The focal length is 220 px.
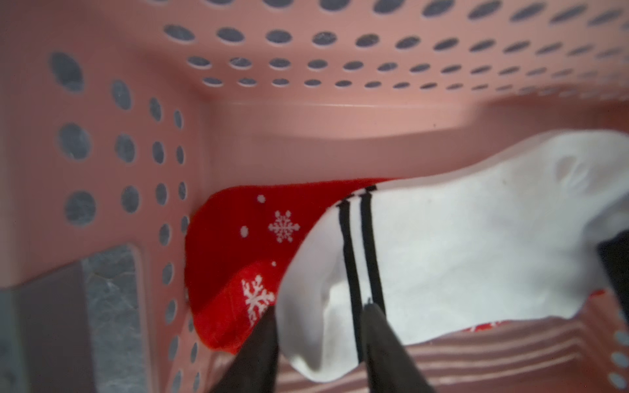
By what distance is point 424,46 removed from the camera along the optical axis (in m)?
0.079

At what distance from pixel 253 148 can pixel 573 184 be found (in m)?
0.160

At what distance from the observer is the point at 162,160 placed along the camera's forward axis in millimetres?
84

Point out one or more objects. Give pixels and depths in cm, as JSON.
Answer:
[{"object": "snowflake socks", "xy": [238, 231], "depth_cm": 11.1}, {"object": "striped sock", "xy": [459, 258], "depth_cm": 12.4}]

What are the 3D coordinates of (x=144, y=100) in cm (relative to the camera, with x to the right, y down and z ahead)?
(-5.8, -2.9, 7.4)

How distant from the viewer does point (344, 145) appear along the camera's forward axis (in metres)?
0.128

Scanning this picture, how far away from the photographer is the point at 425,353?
147 millimetres

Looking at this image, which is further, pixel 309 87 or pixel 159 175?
pixel 309 87

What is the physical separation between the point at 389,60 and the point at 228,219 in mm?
97

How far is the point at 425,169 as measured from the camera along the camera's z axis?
136mm

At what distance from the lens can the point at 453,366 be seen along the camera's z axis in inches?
5.98

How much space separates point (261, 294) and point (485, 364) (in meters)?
0.166

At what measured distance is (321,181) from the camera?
0.118m

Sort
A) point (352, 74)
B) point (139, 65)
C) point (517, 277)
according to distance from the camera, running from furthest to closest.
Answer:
point (517, 277) → point (352, 74) → point (139, 65)

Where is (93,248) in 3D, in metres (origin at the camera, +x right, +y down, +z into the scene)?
(-0.058, 0.013, 0.057)

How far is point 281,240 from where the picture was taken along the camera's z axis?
0.379 ft

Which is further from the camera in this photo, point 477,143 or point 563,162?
point 477,143

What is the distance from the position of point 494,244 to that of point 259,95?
0.486ft
